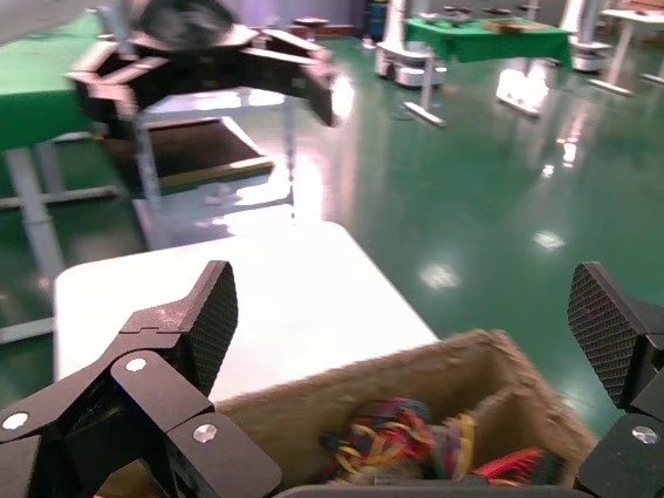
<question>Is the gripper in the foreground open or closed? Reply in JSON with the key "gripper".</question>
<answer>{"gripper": "open"}</answer>
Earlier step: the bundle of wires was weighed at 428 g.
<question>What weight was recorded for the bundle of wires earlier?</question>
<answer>428 g</answer>
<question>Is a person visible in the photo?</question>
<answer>No, nobody is visible.</answer>
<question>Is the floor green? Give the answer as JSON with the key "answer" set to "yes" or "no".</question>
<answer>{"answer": "yes"}</answer>
<question>Is the spot at pixel (x=478, y=50) or the box @ (x=479, y=363) the nearer one? Reply in plain English.</question>
<answer>The box @ (x=479, y=363), by the look of it.</answer>
